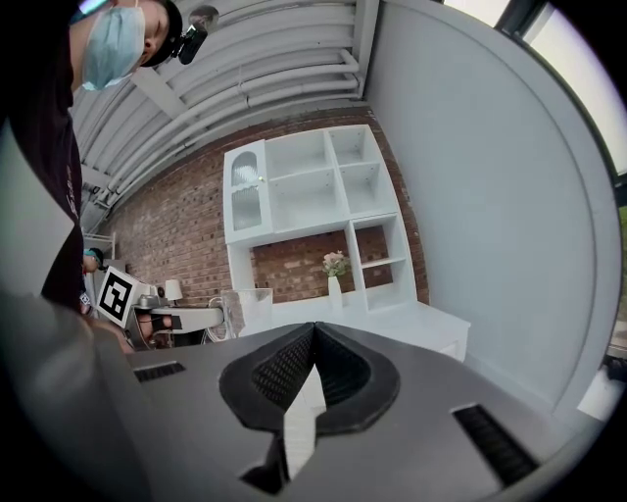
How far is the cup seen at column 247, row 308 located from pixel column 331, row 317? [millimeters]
662
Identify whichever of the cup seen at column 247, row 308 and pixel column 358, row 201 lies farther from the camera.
pixel column 358, row 201
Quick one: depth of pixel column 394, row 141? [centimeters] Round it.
103
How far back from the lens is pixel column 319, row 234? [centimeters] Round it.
109
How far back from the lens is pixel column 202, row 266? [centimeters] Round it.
115
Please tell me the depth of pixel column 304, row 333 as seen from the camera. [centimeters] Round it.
9
